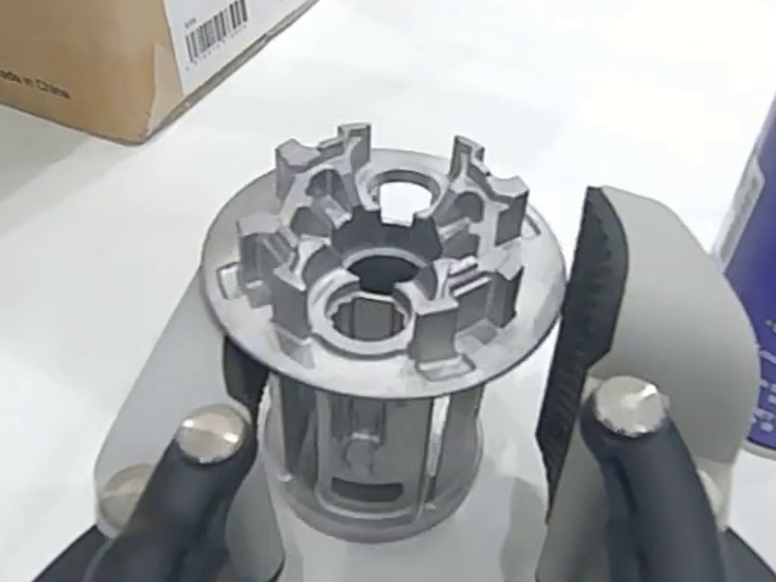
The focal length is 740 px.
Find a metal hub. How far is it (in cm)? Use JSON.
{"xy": [375, 311], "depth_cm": 10.7}
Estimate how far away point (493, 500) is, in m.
0.147
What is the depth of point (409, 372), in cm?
9.8
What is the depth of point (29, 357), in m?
0.171
